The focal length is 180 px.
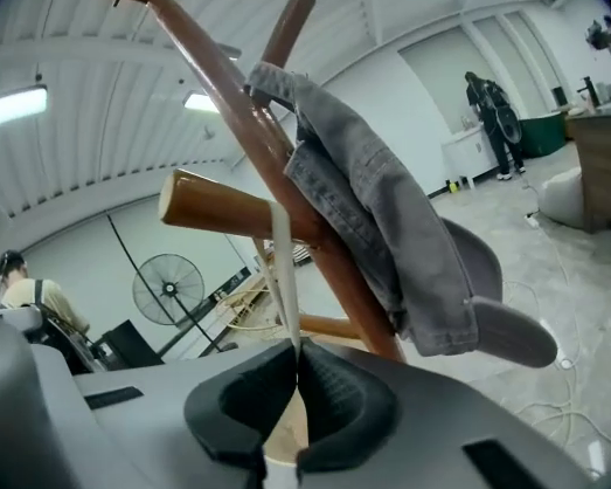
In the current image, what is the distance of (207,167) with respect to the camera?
3.861 m

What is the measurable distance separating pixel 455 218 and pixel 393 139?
6.560 feet

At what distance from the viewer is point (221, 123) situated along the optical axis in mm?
2900

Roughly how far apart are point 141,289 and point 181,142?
108.14 inches

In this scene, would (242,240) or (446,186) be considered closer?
(446,186)

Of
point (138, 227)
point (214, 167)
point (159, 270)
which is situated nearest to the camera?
point (159, 270)

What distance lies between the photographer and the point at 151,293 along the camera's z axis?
5.366ft

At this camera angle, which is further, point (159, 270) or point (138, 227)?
point (138, 227)

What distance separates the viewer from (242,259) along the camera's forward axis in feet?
13.916

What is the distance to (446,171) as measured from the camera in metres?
2.925

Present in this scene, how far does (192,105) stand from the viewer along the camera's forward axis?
156.7 cm

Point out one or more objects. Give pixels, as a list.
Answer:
- peg (219,202)
- thin white strap (283,266)

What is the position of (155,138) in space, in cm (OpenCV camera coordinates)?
(-244.0, -177.7, 210.4)

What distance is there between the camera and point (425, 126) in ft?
9.047

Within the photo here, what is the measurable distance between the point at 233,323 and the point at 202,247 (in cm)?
175.7

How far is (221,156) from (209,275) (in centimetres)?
306.6

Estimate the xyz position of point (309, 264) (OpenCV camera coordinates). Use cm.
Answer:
(8.2, 46.9, 401.3)

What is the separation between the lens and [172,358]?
6.387 feet
